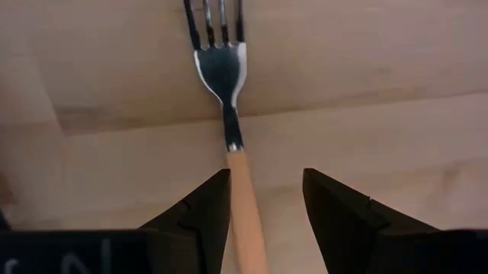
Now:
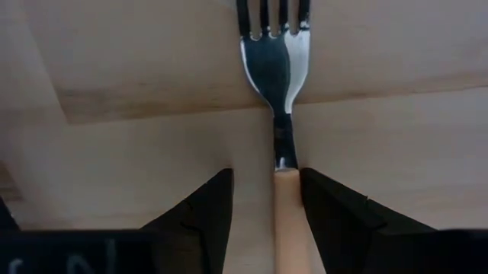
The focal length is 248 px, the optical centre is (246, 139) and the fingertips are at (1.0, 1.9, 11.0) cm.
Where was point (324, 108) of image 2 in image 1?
[267, 120]
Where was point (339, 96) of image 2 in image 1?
[277, 109]
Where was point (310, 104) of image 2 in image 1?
[255, 117]
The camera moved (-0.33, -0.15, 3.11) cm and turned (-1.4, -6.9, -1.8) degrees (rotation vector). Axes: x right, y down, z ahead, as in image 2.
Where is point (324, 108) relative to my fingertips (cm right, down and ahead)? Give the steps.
Same point in image 1: (267, 120)
Lens distortion: small
Corrected for the turn = (267, 120) rotated by (1.4, 6.9, 1.8) degrees = (298, 115)
Disparity in x = 298 - 324 = -26 px
Pixels from centre = 298 - 246 = 52 px
Depth = (focal length * move right - pixels from centre * move ahead) / disparity = (248 * (-0.33) - 52 * 3.11) / (-26) = (-81.84 - 161.72) / (-26) = -243.56 / (-26) = 9.4 cm
Right of the camera = (x - centre x) * depth / focal length = (324 - 246) * 9.4 / 248 = 3.0 cm
Down from the camera = (y - centre y) * depth / focal length = (108 - 139) * 9.4 / 248 = -1.2 cm
Offset = (right, down, depth) - fingertips = (3.0, -1.2, 9.4) - (1.0, 1.9, 11.0) = (2.0, -3.1, -1.6) cm
Would closing now pinch that exact spot? no
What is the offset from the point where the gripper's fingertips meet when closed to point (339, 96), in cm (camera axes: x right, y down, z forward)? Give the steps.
Same point in image 1: (277, 109)
Lens distortion: small
Corrected for the turn = (277, 109) rotated by (1.4, 6.9, 1.8) degrees = (309, 104)
Disparity in x = 309 - 339 = -30 px
Pixels from centre = 309 - 246 = 63 px
Depth = (focal length * move right - pixels from centre * move ahead) / disparity = (248 * (-0.33) - 63 * 3.11) / (-30) = (-81.84 - 195.93) / (-30) = -277.77 / (-30) = 9.3 cm
Right of the camera = (x - centre x) * depth / focal length = (339 - 246) * 9.3 / 248 = 3.5 cm
Down from the camera = (y - centre y) * depth / focal length = (96 - 139) * 9.3 / 248 = -1.6 cm
Offset = (right, down, depth) - fingertips = (3.5, -1.6, 9.3) - (1.0, 1.9, 11.0) = (2.5, -3.5, -1.7) cm
Would closing now pinch that exact spot? no
